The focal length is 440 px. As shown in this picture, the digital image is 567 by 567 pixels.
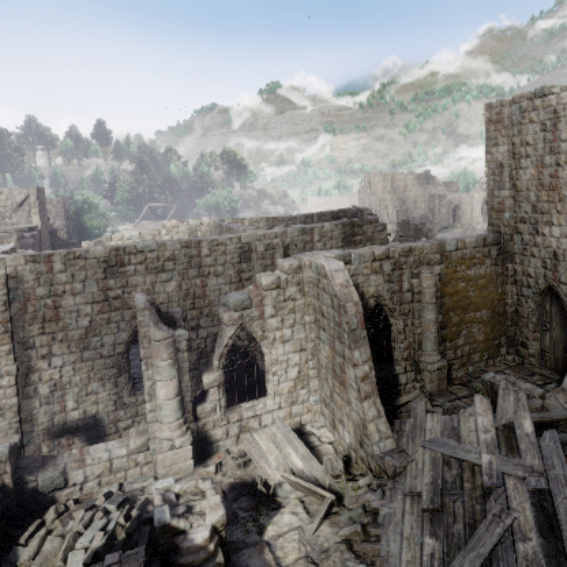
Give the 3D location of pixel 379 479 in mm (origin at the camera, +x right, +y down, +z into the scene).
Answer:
(2700, 5233, 12332)

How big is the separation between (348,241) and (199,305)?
7312mm

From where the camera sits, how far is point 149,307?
45.4 ft

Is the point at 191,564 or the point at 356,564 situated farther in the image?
the point at 356,564

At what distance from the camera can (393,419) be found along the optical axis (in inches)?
568

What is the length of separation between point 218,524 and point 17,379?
1004cm

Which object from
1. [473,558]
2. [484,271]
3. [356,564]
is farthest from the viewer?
[484,271]

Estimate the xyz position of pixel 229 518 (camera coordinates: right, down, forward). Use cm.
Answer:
(-128, 608, 1265)

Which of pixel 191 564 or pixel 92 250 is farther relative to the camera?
pixel 92 250

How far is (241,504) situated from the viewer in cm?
1308

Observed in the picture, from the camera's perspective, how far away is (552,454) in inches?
418

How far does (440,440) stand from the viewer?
12.3 m

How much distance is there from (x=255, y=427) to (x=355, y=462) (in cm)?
371

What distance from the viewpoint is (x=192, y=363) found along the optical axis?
61.6ft

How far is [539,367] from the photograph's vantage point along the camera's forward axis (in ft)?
61.2

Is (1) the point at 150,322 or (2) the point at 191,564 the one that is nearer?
(2) the point at 191,564

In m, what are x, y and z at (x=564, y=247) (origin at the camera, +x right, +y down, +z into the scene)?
(11.29, -1.43, 16.09)

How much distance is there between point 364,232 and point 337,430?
932 centimetres

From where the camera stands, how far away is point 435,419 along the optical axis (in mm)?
13153

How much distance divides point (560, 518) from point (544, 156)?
13058mm

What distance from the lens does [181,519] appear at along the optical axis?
9955 millimetres

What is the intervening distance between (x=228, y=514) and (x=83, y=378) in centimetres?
782

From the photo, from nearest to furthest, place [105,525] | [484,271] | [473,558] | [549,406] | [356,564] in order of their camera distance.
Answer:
[473,558] → [356,564] → [105,525] → [549,406] → [484,271]
